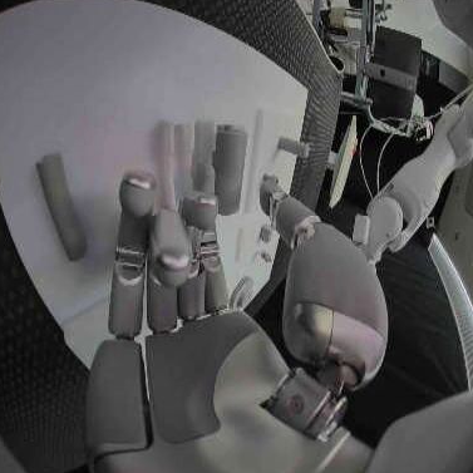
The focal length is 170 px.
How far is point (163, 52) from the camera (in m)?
0.086
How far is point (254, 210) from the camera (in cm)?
23.8
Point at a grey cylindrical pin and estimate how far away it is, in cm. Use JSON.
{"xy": [231, 141], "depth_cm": 12.3}
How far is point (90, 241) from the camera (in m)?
0.091
